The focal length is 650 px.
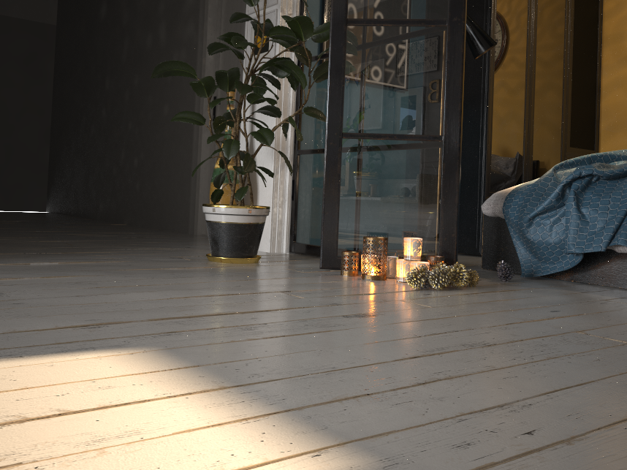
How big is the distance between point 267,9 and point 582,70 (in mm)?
2604

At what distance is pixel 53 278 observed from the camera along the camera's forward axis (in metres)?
2.49

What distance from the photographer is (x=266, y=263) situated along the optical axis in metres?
3.40

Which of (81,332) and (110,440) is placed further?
(81,332)

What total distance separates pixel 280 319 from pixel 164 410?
2.72 ft

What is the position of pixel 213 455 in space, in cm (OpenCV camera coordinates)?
(-13, 29, 89)

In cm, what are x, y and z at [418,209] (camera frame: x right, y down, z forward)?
(50, -12, 307)

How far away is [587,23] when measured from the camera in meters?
5.05

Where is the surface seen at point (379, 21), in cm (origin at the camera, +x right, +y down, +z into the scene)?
(32, -103, 305)

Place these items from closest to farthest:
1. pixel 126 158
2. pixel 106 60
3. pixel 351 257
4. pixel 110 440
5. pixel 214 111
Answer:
1. pixel 110 440
2. pixel 351 257
3. pixel 214 111
4. pixel 126 158
5. pixel 106 60

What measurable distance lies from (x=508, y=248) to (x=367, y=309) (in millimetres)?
1573

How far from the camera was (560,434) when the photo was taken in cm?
103

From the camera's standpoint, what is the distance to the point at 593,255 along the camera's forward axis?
120 inches

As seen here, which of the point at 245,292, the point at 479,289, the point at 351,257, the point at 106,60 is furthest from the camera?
the point at 106,60

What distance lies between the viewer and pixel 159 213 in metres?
5.96

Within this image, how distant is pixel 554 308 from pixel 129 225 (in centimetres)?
494

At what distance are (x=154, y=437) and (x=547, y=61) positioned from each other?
15.0 feet

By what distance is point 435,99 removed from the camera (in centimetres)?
304

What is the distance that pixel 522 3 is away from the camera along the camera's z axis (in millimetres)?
4527

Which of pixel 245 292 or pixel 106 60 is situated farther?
pixel 106 60

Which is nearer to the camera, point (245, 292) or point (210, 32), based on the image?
point (245, 292)

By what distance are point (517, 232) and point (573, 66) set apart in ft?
7.64

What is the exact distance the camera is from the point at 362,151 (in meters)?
3.09
